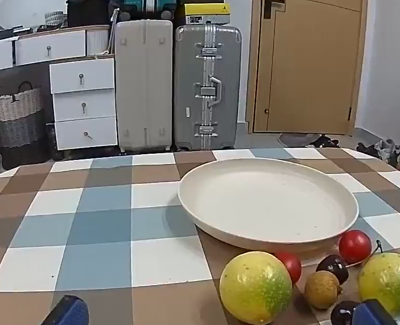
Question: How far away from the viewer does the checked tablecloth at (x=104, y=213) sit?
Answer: 41.5 centimetres

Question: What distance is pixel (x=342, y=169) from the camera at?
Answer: 58.1 centimetres

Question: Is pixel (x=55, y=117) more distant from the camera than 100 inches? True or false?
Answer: False

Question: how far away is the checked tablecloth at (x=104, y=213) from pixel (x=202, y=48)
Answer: 164.3 centimetres

